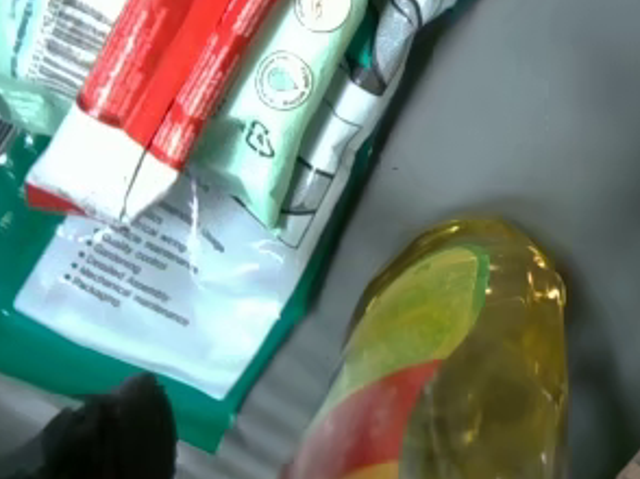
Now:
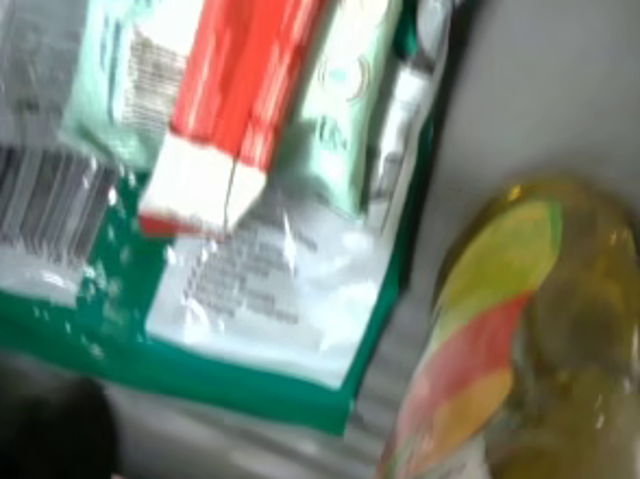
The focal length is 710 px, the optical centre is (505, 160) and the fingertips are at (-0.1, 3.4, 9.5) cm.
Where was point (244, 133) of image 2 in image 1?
[161, 123]
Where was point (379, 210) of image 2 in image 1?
[299, 223]
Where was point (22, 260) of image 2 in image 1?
out of view
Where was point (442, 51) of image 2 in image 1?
[398, 70]
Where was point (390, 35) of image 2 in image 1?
[345, 45]
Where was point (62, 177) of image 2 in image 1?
out of view
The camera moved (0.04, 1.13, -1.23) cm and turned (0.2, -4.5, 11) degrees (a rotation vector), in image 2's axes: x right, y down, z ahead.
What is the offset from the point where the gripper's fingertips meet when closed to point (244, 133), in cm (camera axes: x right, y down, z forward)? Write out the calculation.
Match in image 1: (161, 123)
Lens distortion: small
Corrected for the turn = (161, 123) rotated by (-0.2, 4.5, -11) degrees = (227, 186)
Disparity in y = 186 - 133 = 53 px
Pixels from centre = 186 - 160 = 26 px
Depth = (focal length * move down - pixels from centre * move ahead) / disparity = (710 * 1.13 - 26 * (-1.23)) / 53 = (802.3 - (-31.98)) / 53 = 834.28 / 53 = 15.7 cm
Right of the camera = (x - centre x) * depth / focal length = (244 - 505) * 15.7 / 710 = -5.8 cm
Down from the camera = (y - centre y) * depth / focal length = (133 - 160) * 15.7 / 710 = -0.6 cm
From the fingertips = (right, down, depth) - fingertips = (-5.8, -0.6, 15.7) - (-0.1, 3.4, 9.5) = (-5.7, -4.0, 6.2) cm
Between the fingers? no
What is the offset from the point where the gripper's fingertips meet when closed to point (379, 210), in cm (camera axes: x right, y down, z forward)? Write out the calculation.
Match in image 1: (299, 223)
Lens distortion: small
Corrected for the turn = (299, 223) rotated by (-0.2, 4.5, -11) degrees = (373, 256)
Disparity in y = 256 - 210 = 46 px
Pixels from centre = 256 - 160 = 96 px
Depth = (focal length * move down - pixels from centre * move ahead) / disparity = (710 * 1.13 - 96 * (-1.23)) / 46 = (802.3 - (-118.08)) / 46 = 920.38 / 46 = 20.0 cm
Right of the camera = (x - centre x) * depth / focal length = (379 - 505) * 20.0 / 710 = -3.5 cm
Down from the camera = (y - centre y) * depth / focal length = (210 - 160) * 20.0 / 710 = 1.4 cm
From the fingertips = (right, down, depth) - fingertips = (-3.5, 1.4, 20.0) - (-0.1, 3.4, 9.5) = (-3.4, -2.0, 10.5) cm
Between the fingers? no
